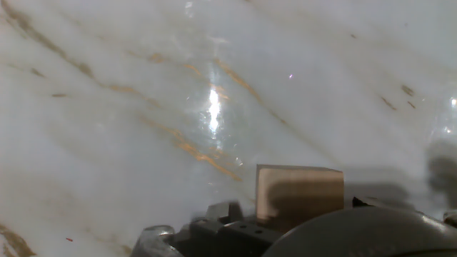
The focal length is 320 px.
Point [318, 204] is 6 centimeters above the work surface.
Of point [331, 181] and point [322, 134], point [331, 181] is higher.
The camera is 24 centimeters above the work surface.
